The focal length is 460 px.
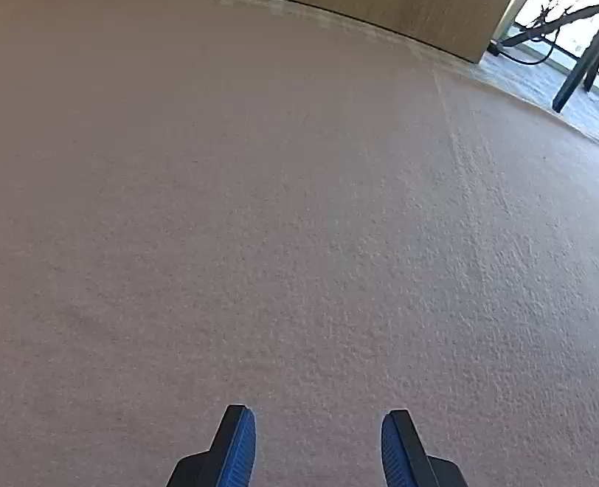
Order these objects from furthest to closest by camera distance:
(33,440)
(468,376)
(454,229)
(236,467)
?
(454,229), (468,376), (33,440), (236,467)

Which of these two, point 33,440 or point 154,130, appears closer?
point 33,440

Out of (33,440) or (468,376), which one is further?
(468,376)

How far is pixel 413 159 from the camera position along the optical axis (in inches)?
12.18

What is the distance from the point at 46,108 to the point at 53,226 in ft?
0.318

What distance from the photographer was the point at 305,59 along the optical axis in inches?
13.81

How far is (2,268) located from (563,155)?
47.3 cm

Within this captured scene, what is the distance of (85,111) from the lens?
0.828 ft

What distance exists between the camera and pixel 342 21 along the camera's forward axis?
42.3 cm

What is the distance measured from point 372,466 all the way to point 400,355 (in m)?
0.058

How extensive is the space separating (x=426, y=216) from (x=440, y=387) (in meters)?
0.112

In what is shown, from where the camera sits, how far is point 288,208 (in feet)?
0.816

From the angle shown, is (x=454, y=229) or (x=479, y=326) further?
(x=454, y=229)

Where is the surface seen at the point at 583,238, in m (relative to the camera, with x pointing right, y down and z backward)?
(0.235, -0.010, -0.325)

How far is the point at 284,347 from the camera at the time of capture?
0.653 feet

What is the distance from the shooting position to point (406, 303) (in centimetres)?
23.2

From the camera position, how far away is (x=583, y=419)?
0.220 metres

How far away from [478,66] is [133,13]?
14.37 inches

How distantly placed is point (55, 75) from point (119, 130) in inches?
3.21

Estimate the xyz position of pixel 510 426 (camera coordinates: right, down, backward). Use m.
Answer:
(0.111, 0.094, -0.205)

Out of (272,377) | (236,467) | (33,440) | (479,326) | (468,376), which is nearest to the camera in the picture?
(236,467)

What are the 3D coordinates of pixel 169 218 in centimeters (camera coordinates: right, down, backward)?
(-6.6, -1.4, -22.3)

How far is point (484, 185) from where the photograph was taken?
318 millimetres
